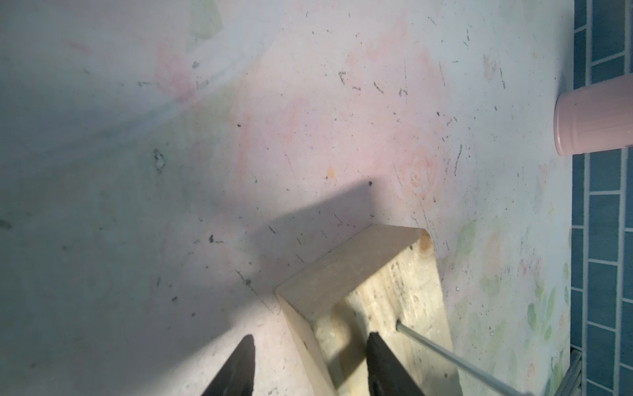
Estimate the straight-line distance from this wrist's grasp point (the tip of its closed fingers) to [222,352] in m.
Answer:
0.041

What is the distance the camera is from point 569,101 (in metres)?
0.313

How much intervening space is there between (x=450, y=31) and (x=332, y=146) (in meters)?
0.155

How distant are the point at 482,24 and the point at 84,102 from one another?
0.983 feet

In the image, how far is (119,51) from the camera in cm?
7.9

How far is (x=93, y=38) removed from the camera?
0.075 m

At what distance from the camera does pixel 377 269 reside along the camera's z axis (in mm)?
94

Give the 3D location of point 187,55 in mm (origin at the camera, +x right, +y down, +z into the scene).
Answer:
(-49, -59, 89)

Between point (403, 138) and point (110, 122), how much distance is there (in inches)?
6.27

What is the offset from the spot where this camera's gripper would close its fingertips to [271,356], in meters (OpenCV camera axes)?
(-0.019, 0.018, 0.017)

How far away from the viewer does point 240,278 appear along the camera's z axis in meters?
0.103

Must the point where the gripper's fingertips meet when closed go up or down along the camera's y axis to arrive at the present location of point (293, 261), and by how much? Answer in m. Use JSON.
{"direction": "up", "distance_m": 0.026}

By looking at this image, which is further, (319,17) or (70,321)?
(319,17)

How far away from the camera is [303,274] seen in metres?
0.115

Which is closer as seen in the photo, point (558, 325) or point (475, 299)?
point (475, 299)

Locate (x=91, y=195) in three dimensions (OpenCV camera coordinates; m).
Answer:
(-0.076, -0.006, 0.077)

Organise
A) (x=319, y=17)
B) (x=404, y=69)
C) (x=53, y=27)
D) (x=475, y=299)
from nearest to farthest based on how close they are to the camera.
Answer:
(x=53, y=27) < (x=319, y=17) < (x=404, y=69) < (x=475, y=299)

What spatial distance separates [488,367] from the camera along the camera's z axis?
24.9 centimetres

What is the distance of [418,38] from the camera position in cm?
16.0

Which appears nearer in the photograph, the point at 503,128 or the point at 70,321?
the point at 70,321

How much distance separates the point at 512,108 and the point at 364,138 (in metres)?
0.232

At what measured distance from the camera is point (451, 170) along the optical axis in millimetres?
190

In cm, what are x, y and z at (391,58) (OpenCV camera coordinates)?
(5.5, -9.6, 14.7)

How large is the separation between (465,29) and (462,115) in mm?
67

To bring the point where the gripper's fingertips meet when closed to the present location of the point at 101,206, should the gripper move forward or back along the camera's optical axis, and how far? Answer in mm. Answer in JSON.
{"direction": "back", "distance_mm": 17}

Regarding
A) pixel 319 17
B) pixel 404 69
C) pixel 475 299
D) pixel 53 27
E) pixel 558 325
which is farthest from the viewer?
pixel 558 325
